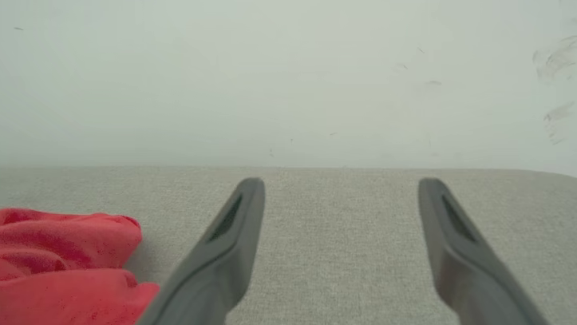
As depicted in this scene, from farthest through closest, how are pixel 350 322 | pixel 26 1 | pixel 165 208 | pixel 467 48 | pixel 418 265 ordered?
pixel 26 1
pixel 467 48
pixel 165 208
pixel 418 265
pixel 350 322

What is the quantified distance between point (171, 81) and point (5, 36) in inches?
10.53

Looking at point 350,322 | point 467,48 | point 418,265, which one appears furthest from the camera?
point 467,48

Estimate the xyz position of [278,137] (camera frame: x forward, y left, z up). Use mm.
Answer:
(677, 16, 44)

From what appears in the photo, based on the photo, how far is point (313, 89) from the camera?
0.627 meters

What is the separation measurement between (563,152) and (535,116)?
9.1 centimetres

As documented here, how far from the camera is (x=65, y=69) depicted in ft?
2.211

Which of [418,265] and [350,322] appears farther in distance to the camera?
[418,265]

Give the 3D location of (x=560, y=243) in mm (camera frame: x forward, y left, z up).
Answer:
(348, -264, -79)

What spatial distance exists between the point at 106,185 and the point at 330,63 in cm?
35.3

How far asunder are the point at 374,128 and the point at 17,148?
64.6 cm

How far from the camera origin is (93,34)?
63.7cm

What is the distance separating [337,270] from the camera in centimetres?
33.2

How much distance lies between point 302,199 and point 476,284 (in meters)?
0.368

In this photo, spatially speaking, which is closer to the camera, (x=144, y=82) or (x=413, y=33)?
(x=413, y=33)

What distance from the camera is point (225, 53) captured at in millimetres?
620

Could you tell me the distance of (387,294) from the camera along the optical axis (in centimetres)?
30.7

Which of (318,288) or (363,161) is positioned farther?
(363,161)

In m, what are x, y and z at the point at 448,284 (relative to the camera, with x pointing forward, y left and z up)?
(0.079, -0.034, -0.026)

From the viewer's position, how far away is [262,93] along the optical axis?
64.2 cm

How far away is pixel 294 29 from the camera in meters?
0.587

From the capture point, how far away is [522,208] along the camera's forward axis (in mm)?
402

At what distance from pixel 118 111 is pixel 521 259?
2.097 feet
